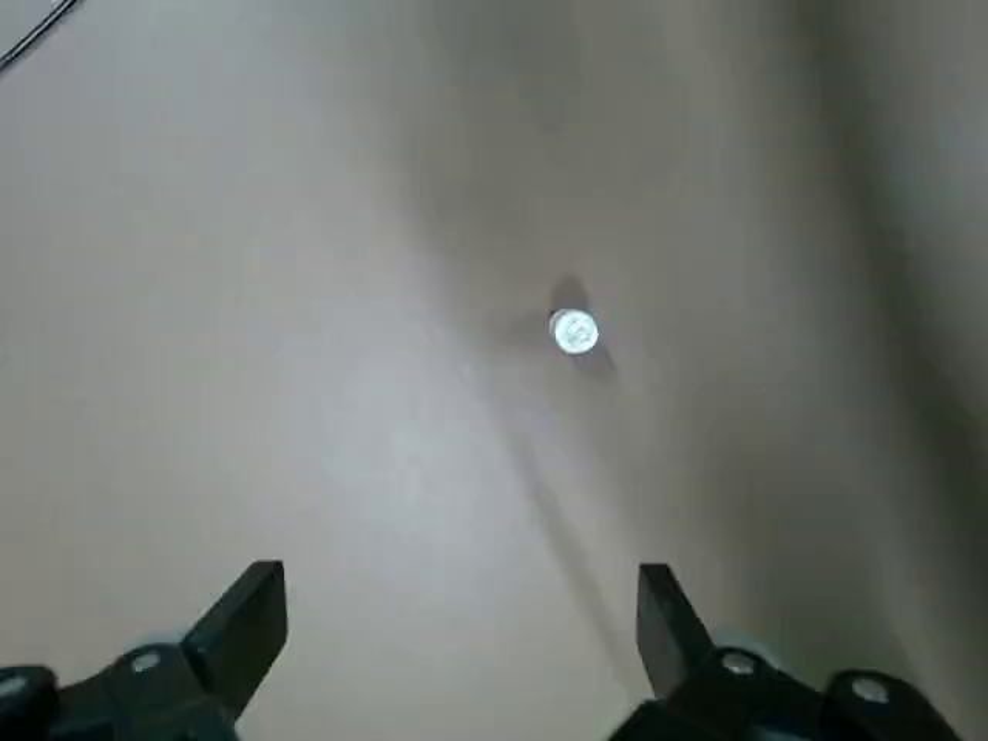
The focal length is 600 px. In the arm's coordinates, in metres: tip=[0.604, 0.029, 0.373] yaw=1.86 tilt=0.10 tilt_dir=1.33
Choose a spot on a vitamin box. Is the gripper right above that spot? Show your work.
Vitamin box: pixel (573, 334)
Spot straight below the gripper: (457, 361)
Offset right in the picture ≈ 0.092 m
Offset up in the picture ≈ 0.028 m
Picture right, in the arm's axes = (cos(yaw), sin(yaw)) = (cos(1.86), sin(1.86)) = (-0.285, 0.958)
Picture up, in the arm's axes = (-sin(yaw), cos(yaw)) = (-0.958, -0.285)
Move = offset right × picture right + offset up × picture up = 0.092 × (-0.285, 0.958) + 0.028 × (-0.958, -0.285) = (-0.053, 0.080) m
Goal = tip + move = (0.604, 0.029) + (-0.053, 0.080) = (0.551, 0.109) m
Length of the move = √((-0.053)² + 0.080²) = 0.096 m
Lined up (within 0.02 m)? 0.096 ≥ 0.02, so no
